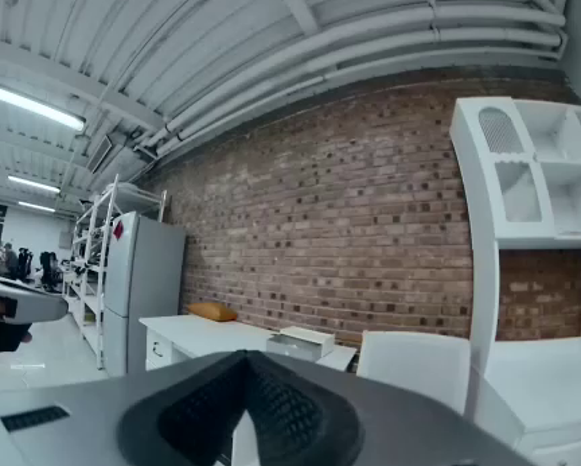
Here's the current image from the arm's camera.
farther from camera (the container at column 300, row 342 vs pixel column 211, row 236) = pixel column 211, row 236
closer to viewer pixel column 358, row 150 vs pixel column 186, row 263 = pixel column 358, row 150
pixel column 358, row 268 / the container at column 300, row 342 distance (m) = 0.51
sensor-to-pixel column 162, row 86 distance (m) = 1.62
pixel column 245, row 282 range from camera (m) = 1.43
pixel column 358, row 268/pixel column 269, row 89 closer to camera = pixel column 358, row 268
